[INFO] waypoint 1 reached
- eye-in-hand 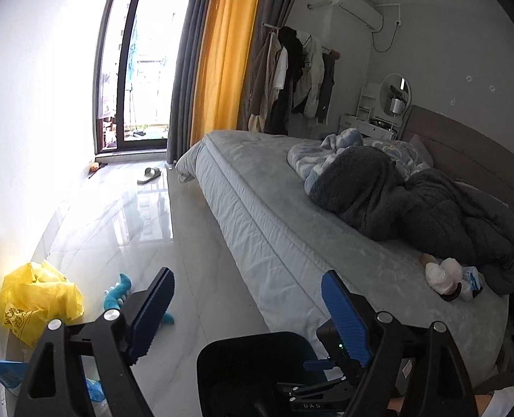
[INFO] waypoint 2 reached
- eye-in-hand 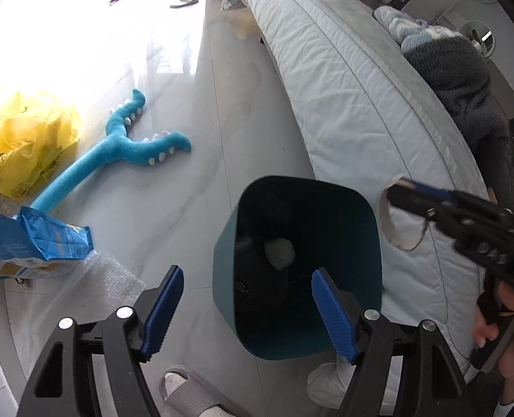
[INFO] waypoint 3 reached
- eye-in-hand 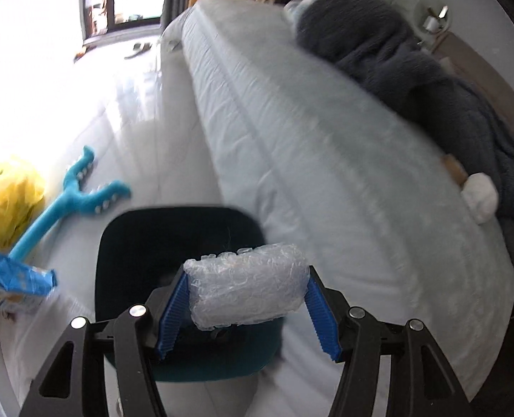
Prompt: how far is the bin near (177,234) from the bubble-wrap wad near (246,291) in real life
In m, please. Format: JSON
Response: {"answer_m": 0.22}

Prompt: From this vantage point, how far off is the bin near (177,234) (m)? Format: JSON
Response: {"answer_m": 0.29}

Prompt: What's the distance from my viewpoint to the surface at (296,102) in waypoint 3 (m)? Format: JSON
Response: {"answer_m": 0.21}

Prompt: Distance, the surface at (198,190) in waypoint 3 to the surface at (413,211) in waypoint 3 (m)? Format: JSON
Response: {"answer_m": 0.57}

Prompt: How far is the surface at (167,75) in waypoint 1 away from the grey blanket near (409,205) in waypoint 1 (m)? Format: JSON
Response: {"answer_m": 2.12}

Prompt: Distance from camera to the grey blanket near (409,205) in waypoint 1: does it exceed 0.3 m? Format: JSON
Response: {"answer": true}

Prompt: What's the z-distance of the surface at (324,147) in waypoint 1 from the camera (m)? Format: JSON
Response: {"answer_m": 0.81}

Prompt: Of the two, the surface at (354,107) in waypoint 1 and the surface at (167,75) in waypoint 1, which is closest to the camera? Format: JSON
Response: {"answer": "surface at (167,75) in waypoint 1"}

